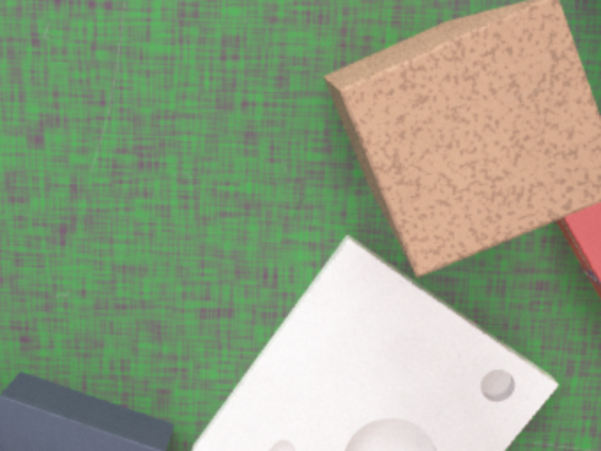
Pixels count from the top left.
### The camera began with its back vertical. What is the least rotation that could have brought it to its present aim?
80°

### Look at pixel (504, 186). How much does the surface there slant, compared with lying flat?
0°

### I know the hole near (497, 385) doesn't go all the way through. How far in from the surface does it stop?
0.8 cm

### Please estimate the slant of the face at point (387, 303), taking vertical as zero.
90°

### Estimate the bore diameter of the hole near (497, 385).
1.4 cm

